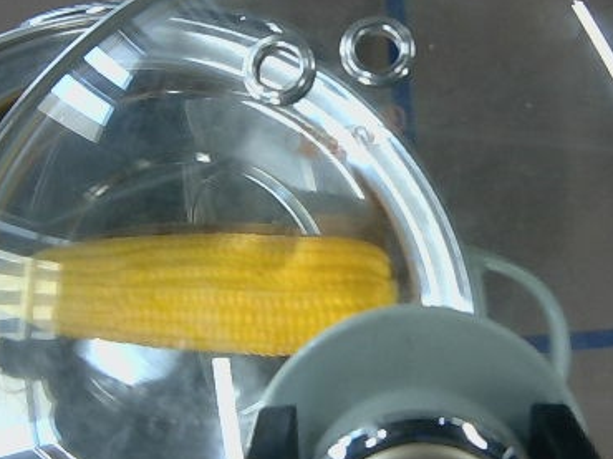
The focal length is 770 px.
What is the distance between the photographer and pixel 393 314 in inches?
6.12

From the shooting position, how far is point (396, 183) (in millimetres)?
254

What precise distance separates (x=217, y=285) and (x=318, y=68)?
84mm

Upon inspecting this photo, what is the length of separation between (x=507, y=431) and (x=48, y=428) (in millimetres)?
147

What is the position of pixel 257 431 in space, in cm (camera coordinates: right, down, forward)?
(-0.9, 3.8, 14.8)

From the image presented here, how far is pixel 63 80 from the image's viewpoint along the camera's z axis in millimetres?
209

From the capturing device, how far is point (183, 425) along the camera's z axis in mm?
262

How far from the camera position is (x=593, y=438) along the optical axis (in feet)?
1.262

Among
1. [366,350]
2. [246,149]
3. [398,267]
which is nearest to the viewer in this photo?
[366,350]

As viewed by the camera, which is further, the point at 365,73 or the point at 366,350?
the point at 365,73

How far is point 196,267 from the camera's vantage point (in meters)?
0.266

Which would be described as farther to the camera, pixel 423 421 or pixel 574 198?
pixel 574 198

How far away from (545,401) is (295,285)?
0.131 metres

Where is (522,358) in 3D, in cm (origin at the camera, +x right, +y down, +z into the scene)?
(4.3, 2.6, 15.3)

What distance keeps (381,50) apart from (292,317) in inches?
3.80

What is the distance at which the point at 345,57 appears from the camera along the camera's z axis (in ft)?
0.748

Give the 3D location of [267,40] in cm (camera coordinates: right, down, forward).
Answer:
(-1.1, -5.4, 21.5)

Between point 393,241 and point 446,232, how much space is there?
0.019 m

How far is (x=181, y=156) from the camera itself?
0.822ft

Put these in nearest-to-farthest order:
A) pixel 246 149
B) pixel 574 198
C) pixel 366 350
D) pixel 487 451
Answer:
pixel 487 451 → pixel 366 350 → pixel 246 149 → pixel 574 198

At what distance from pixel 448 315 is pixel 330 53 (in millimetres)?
102

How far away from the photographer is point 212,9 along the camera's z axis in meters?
0.203

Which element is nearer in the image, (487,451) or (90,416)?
(487,451)
